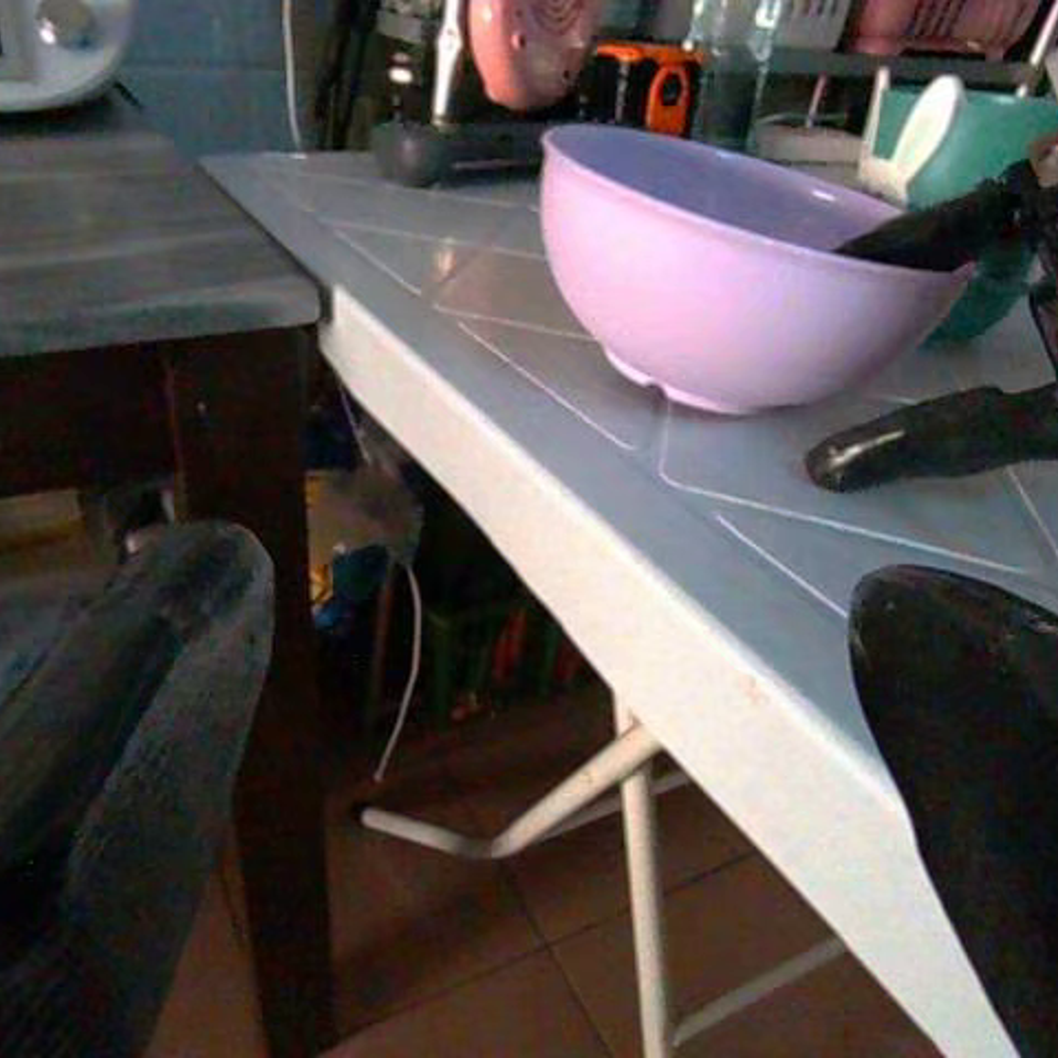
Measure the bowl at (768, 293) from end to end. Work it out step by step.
Physical span ≈ 12.1 cm
Endpoints: (542, 234), (924, 335)
Apparent span = √((924 − 542)² + (335 − 234)²) = 395 px
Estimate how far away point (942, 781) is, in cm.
8.1
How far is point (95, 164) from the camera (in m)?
0.566
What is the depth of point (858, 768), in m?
0.171
